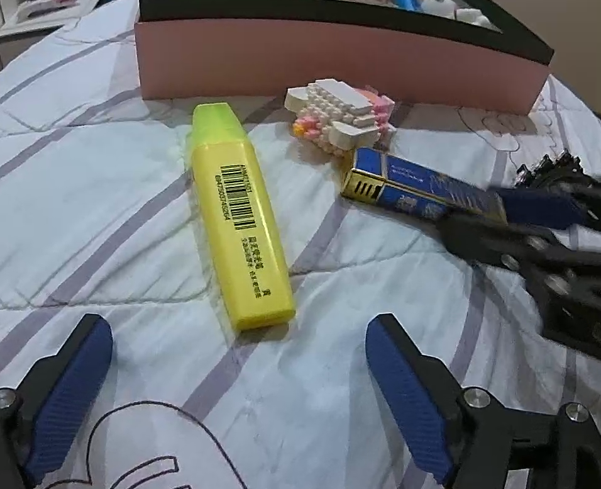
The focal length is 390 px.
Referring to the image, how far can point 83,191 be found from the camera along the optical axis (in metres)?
0.14

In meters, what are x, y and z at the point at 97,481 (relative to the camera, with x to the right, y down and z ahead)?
(-0.052, 0.067, 0.081)

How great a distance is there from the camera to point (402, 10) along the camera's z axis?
17.5 centimetres

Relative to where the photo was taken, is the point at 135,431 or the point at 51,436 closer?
the point at 51,436

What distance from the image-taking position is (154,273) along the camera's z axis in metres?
0.12

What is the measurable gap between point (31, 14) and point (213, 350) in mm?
1184

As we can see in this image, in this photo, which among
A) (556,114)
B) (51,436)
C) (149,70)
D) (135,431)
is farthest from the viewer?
(556,114)

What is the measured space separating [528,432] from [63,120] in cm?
21.7

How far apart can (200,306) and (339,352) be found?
0.05 m

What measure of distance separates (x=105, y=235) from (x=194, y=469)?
0.286 ft

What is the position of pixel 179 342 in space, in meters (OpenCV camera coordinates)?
(-0.036, 0.031, 0.112)

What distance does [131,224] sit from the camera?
133mm

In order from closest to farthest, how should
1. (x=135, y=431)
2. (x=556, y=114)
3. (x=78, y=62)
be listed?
1. (x=135, y=431)
2. (x=78, y=62)
3. (x=556, y=114)

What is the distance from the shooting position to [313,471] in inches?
3.84

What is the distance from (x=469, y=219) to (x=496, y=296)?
3.5 centimetres

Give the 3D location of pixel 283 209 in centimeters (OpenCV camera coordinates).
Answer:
(-0.7, -1.4, 15.3)

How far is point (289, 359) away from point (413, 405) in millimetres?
44

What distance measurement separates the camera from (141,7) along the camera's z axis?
14.4 centimetres

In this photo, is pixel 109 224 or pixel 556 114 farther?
pixel 556 114

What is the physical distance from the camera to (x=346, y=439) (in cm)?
10.5

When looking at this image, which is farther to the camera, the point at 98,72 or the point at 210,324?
the point at 98,72

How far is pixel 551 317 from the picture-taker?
3.82 inches

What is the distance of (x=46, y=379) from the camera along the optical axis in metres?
0.07
